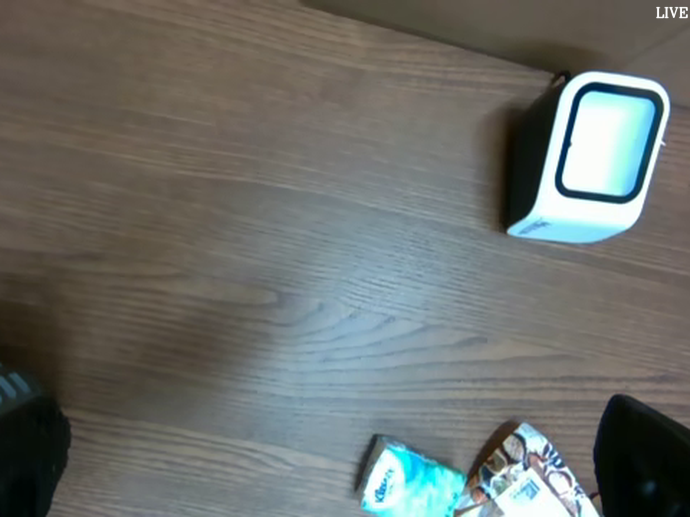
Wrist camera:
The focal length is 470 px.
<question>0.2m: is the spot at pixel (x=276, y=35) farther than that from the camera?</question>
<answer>Yes</answer>
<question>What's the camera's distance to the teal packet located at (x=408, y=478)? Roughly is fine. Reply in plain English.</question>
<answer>Roughly 0.37m.</answer>
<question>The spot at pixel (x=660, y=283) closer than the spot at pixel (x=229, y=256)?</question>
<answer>No</answer>
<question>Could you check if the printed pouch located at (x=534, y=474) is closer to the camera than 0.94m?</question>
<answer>Yes</answer>
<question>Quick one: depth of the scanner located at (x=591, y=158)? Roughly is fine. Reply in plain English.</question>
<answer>Its depth is about 0.37m.</answer>
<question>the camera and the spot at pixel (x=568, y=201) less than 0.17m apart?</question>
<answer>No</answer>
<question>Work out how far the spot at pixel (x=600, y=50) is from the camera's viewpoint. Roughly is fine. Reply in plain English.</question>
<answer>I'd say 0.42m.</answer>
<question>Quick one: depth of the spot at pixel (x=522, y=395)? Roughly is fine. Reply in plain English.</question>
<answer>Close to 0.42m.</answer>
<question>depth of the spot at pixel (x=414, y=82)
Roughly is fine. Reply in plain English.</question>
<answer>Somewhere near 0.43m.</answer>
